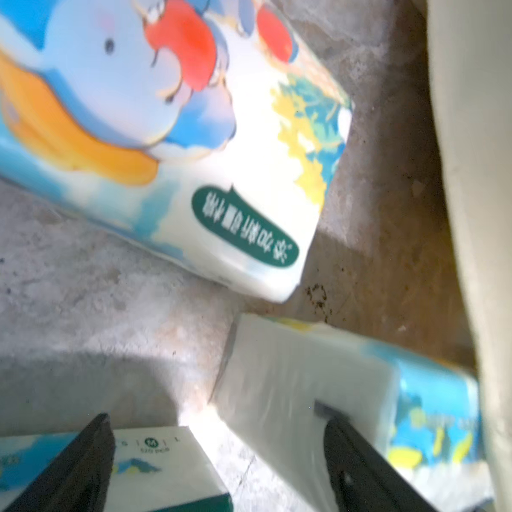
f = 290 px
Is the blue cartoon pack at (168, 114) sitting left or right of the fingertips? left
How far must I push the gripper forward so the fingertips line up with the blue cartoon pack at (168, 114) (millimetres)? about 27 mm
